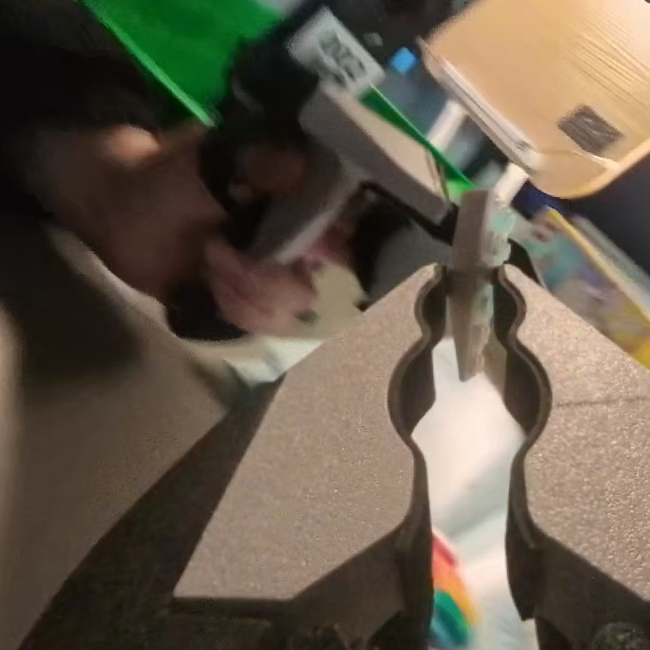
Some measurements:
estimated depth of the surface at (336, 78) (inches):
11.1
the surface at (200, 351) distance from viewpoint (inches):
11.9
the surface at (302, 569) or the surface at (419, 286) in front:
surface at (302, 569)
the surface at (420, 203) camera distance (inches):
6.0
